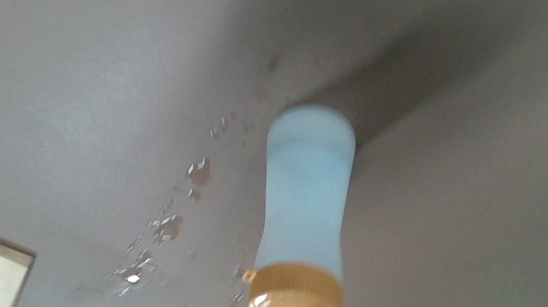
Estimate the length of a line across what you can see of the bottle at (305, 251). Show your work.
True size ≈ 4.9 cm
Endpoints: (258, 248), (340, 254)
Apparent size = √((340 − 258)² + (254 − 248)²) = 82 px
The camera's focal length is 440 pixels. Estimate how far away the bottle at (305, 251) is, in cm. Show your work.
Distance from the camera = focal length × true size ÷ apparent size = 440 × 4.9 ÷ 82 = 26.3 cm
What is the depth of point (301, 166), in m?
0.293
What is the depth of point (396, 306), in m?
0.516
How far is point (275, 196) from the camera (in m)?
0.287
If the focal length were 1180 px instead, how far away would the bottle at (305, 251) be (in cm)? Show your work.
Distance from the camera = focal length × true size ÷ apparent size = 1180 × 4.9 ÷ 82 = 70.5 cm
